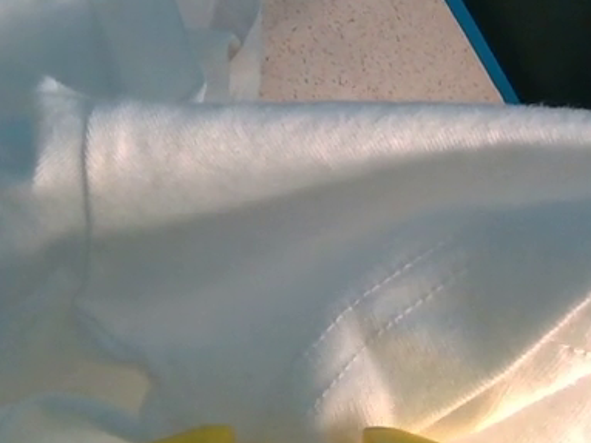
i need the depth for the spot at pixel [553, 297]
In camera coordinates, the spot at pixel [553, 297] has a depth of 10.0 cm.

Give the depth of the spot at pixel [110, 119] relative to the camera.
Looking through the camera, the spot at pixel [110, 119] is about 11.4 cm away.

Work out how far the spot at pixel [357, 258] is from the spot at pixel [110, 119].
The spot at pixel [357, 258] and the spot at pixel [110, 119] sit about 5.3 cm from each other.

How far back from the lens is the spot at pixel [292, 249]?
The distance from the camera to the spot at pixel [292, 249] is 11.4 cm.

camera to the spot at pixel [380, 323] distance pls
From where the picture was taken, the spot at pixel [380, 323] is about 10.1 cm away.

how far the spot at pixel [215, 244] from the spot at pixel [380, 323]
The distance of the spot at pixel [215, 244] from the spot at pixel [380, 323] is about 3.6 cm.

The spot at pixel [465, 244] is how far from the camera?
Measured from the camera, the spot at pixel [465, 244] is 10.5 cm away.

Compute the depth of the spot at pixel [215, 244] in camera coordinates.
From the lens, the spot at pixel [215, 244] is about 11.7 cm away.

